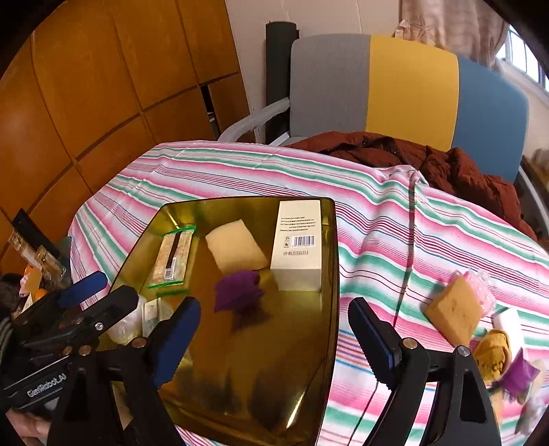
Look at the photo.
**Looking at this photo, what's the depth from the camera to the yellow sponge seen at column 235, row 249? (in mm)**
roughly 247 mm

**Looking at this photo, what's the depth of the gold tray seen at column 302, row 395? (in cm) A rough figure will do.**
roughly 16 cm

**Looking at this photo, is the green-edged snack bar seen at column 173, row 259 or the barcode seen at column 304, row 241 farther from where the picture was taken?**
the green-edged snack bar

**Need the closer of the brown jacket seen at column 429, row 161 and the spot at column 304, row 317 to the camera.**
the spot at column 304, row 317

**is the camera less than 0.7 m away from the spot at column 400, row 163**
yes

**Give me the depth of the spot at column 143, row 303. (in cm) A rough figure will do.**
roughly 23 cm

